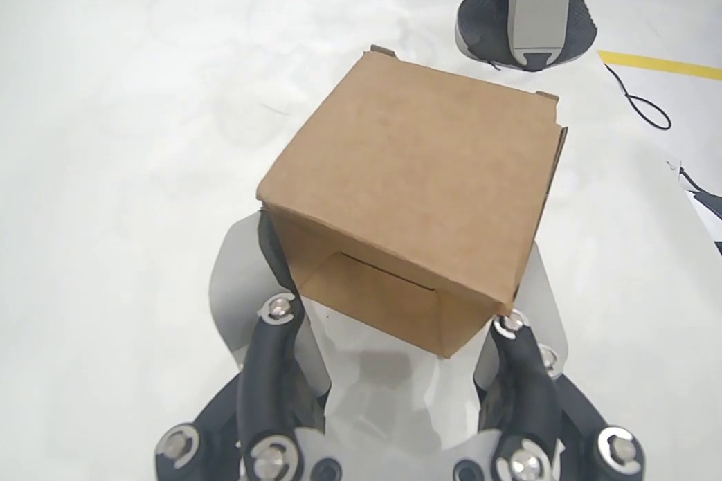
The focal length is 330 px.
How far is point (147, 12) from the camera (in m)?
0.248
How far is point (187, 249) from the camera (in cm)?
16.2
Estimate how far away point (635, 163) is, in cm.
25.5
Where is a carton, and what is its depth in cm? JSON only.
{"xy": [413, 183], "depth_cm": 10.0}
